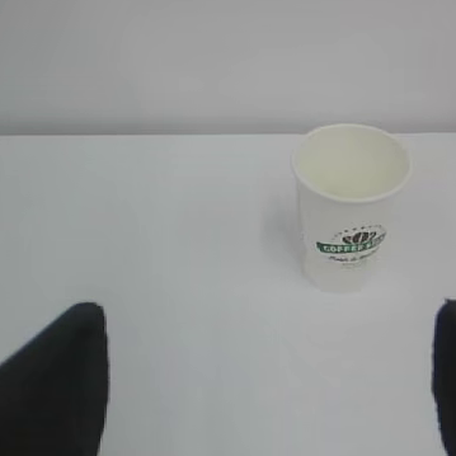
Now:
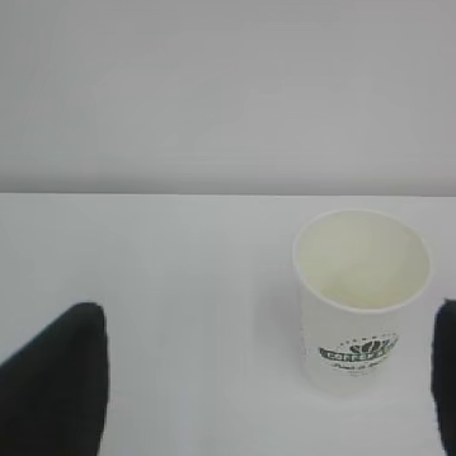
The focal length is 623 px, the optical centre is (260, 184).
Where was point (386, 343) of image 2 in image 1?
[374, 235]
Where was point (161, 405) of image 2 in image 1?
[181, 300]
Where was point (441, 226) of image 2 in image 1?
[427, 155]
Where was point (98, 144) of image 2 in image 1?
[114, 88]
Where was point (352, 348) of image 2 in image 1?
[344, 239]
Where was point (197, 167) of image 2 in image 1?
[204, 108]
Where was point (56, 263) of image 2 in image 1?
[81, 191]
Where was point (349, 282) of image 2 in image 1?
[343, 193]
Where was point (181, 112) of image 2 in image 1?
[188, 56]
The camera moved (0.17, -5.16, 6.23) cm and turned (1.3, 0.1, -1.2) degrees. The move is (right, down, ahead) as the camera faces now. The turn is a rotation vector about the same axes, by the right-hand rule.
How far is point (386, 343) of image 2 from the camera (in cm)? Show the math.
Match in image 1: (374, 235)
Lens distortion: small
Corrected for the turn = (374, 235) rotated by (-1.3, -0.1, 1.2) degrees = (372, 252)
Disparity in y = 252 - 343 = -91 px
Pixels from centre = 252 - 184 = 68 px
Depth = (focal length × move down - pixels from centre × move ahead) / disparity = (623 × (-5.16) - 68 × 6.23) / (-91) = (-3214.68 - 423.64) / (-91) = -3638.32 / (-91) = 40.0 cm
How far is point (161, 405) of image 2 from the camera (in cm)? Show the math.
Match in image 1: (181, 300)
Lens distortion: small
Corrected for the turn = (181, 300) rotated by (-1.3, -0.1, 1.2) degrees = (177, 313)
Disparity in y = 313 - 405 = -92 px
Pixels from centre = 313 - 184 = 129 px
Depth = (focal length × move down - pixels from centre × move ahead) / disparity = (623 × (-5.16) - 129 × 6.23) / (-92) = (-3214.68 - 803.67) / (-92) = -4018.35 / (-92) = 43.7 cm
